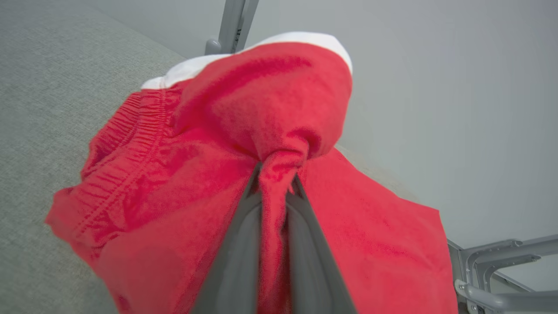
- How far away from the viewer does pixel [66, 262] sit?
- roughly 11.3 cm
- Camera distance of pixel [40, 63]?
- roughly 16.4 cm
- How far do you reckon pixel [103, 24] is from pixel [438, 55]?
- roughly 52.3 cm
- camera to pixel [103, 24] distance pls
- roughly 22.4 cm
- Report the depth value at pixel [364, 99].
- roughly 49.9 cm
